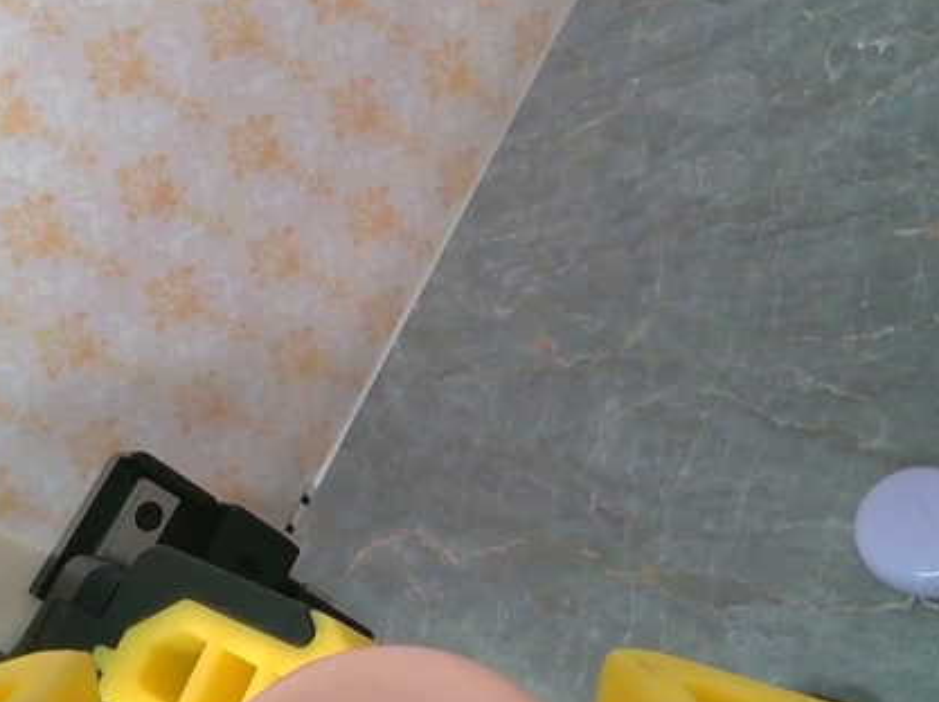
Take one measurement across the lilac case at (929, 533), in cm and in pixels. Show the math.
Actual span ≈ 4.9 cm
Edge pixels: (929, 466), (929, 597)
Span in the image = 597 - 466 = 131 px
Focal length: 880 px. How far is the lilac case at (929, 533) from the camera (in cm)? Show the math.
Distance = focal length · actual span / span in the image = 880 · 4.9 / 131 = 32.9 cm
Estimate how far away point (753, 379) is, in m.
0.435
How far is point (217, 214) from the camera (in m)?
0.734
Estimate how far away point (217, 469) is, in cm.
79.6
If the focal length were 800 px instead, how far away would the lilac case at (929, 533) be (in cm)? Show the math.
Distance = focal length · actual span / span in the image = 800 · 4.9 / 131 = 29.9 cm
